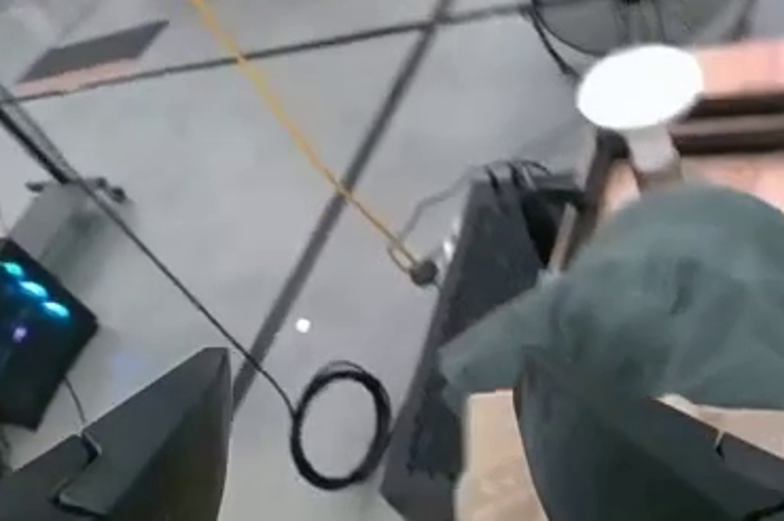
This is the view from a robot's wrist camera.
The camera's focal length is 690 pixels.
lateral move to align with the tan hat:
3 in to the right
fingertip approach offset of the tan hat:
5 in
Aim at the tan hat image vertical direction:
down
